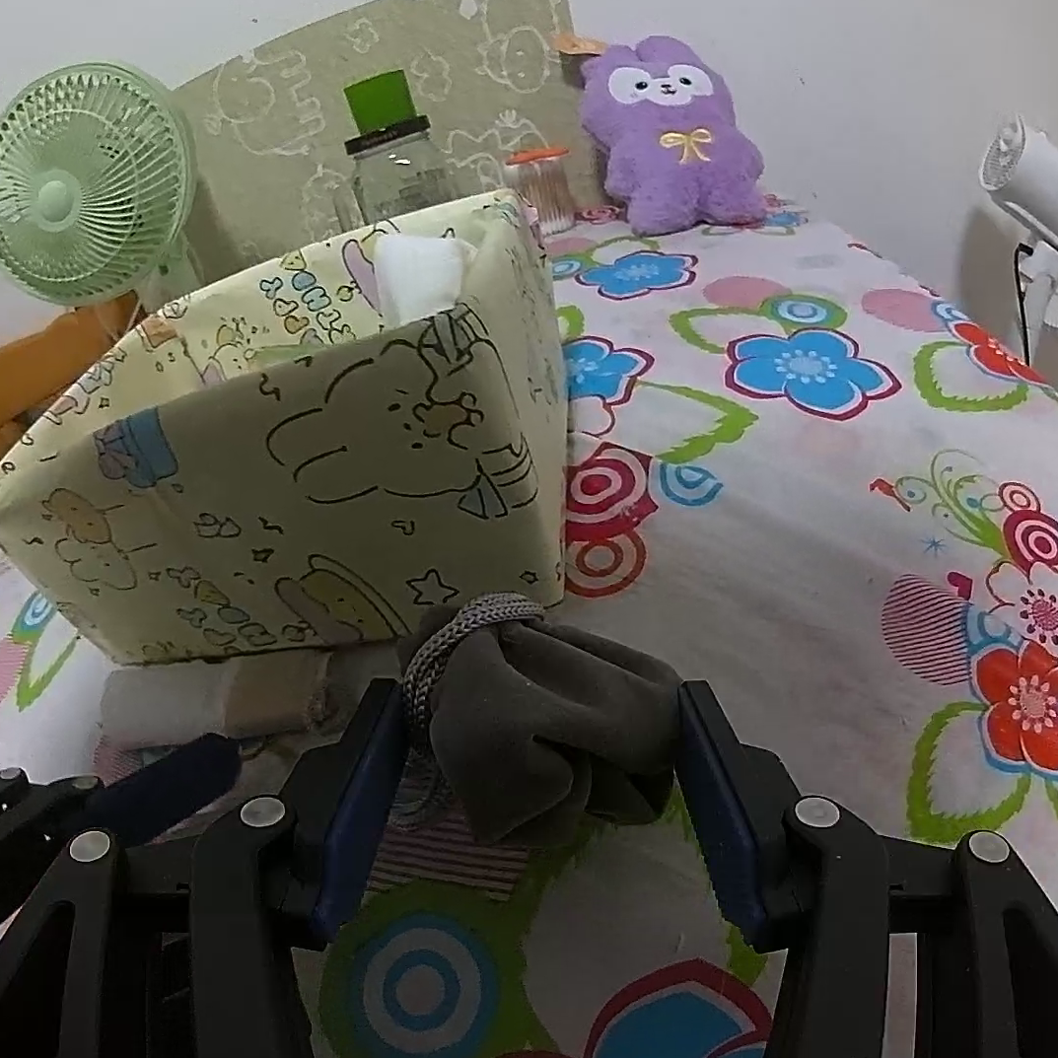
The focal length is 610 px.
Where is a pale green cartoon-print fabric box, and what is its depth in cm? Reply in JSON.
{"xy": [223, 490], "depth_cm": 14.0}
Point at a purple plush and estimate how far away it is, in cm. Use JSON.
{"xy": [655, 107], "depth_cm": 39.9}
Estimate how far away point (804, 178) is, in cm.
52.7
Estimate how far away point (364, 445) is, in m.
0.131
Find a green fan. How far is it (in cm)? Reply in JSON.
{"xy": [86, 165], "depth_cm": 29.2}
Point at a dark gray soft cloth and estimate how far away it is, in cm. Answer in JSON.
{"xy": [551, 726], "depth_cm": 9.3}
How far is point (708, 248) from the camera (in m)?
0.395
